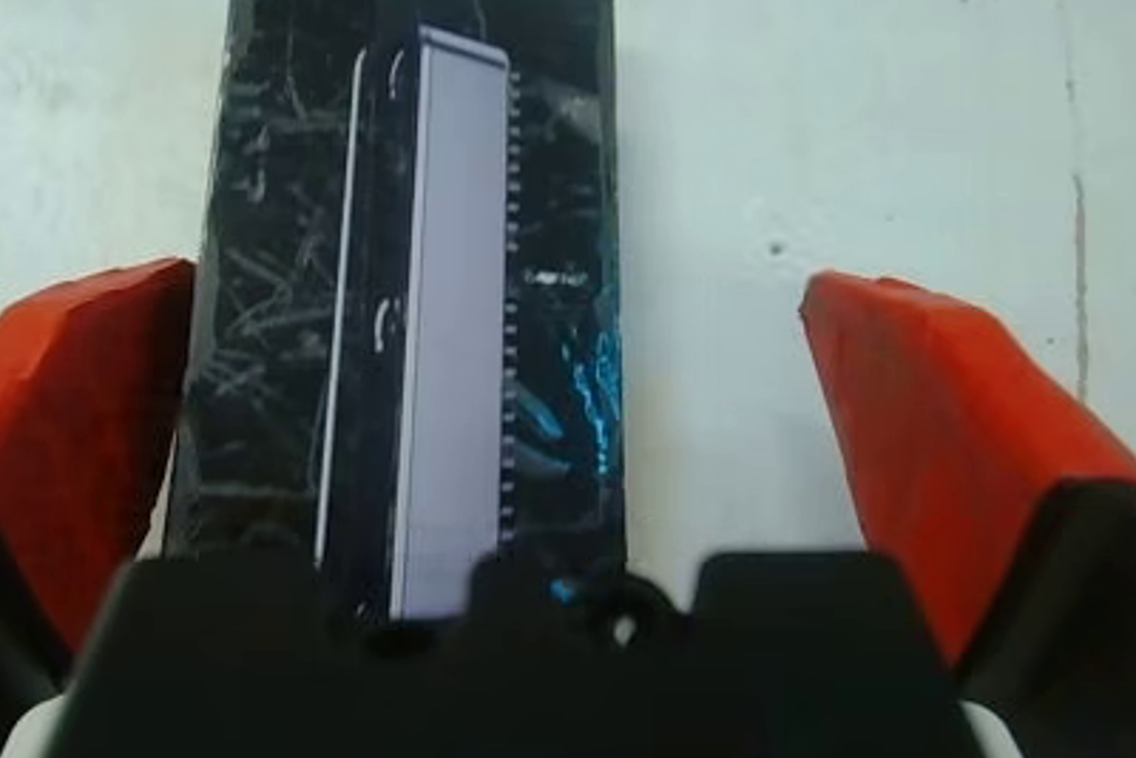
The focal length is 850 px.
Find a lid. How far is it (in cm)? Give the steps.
Pixel: (416, 333)
Opposite edges: (202, 253), (617, 304)
Apparent size = √((617 − 202)² + (304 − 253)²) = 418 px
Actual size ≈ 5.3 cm
Depth = focal length × actual size / apparent size = 850 × 5.3 / 418 = 10.8 cm
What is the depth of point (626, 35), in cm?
16.2
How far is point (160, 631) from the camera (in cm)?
5.7
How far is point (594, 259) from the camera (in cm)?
11.6
